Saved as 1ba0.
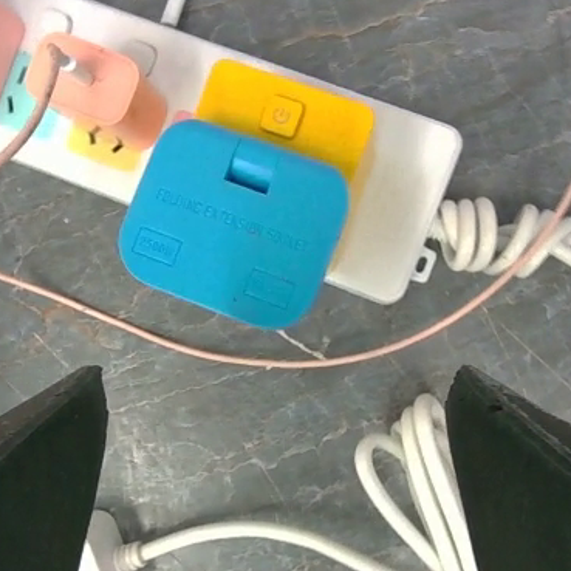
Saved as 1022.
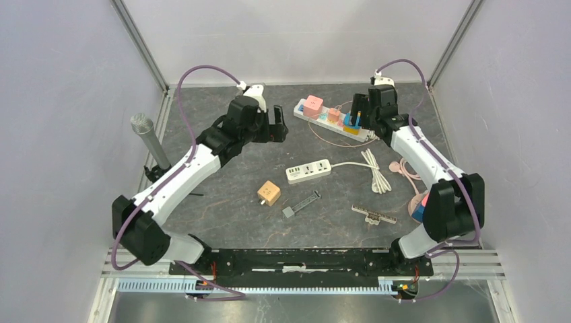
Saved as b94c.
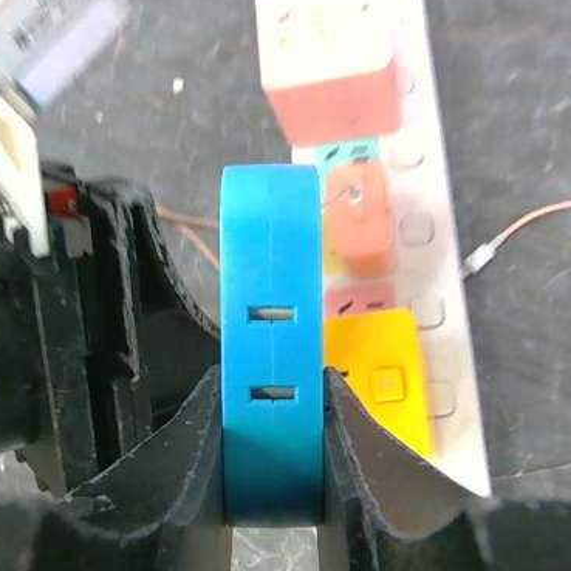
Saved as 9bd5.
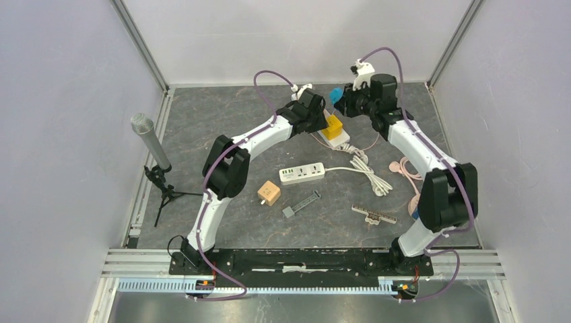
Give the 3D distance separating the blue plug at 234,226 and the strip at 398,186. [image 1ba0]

about 0.099m

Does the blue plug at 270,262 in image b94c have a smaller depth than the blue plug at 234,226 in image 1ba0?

yes

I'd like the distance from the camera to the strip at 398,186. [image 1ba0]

about 0.278m

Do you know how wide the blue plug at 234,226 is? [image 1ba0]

about 0.065m

